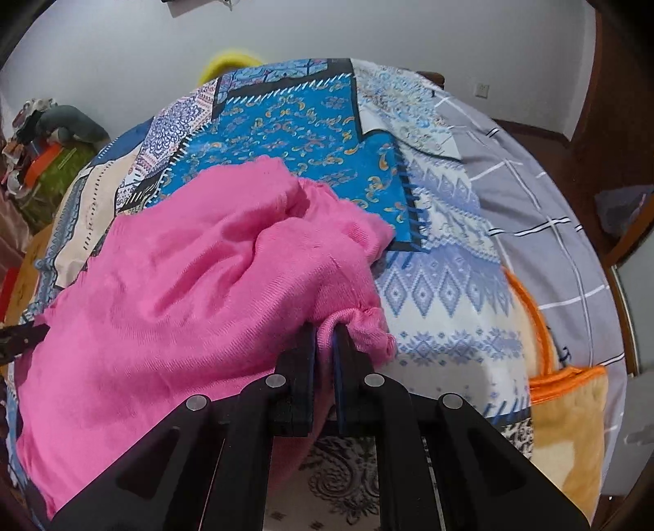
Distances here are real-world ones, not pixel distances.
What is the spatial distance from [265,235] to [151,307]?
0.076m

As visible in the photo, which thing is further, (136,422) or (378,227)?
(378,227)

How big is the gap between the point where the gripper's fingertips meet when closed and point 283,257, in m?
0.047

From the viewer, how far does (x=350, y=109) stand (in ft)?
0.751

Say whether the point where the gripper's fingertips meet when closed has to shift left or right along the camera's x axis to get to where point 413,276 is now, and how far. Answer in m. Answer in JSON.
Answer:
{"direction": "right", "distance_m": 0.059}

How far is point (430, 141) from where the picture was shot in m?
0.226

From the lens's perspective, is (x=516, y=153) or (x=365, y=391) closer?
(x=365, y=391)

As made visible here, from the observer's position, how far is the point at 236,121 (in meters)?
0.277

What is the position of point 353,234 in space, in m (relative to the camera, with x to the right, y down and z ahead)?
(0.019, -0.021, 0.142)

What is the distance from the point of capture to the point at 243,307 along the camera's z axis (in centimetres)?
11.3

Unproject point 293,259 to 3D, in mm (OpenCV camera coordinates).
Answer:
(-13, -6, 128)

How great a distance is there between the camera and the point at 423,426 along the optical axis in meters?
0.061

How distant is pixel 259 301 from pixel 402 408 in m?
0.078

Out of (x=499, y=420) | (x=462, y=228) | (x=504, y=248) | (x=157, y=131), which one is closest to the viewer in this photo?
(x=499, y=420)

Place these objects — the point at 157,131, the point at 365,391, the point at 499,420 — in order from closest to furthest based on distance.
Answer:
the point at 365,391, the point at 499,420, the point at 157,131

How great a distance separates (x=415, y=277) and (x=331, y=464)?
0.118 meters

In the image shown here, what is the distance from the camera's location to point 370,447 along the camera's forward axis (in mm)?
92

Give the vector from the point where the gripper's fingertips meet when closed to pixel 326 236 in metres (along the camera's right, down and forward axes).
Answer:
(0.003, -0.055, 0.006)

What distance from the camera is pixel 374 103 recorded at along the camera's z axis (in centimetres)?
23.3

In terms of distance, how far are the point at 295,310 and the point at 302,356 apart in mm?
28

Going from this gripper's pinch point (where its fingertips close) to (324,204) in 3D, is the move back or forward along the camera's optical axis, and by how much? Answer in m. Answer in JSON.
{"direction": "forward", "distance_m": 0.036}

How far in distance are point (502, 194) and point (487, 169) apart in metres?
0.033

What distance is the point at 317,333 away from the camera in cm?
11.1

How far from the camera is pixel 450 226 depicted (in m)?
0.155

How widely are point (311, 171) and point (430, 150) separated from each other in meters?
0.126

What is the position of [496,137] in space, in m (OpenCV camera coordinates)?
(0.230, -0.174, 0.232)
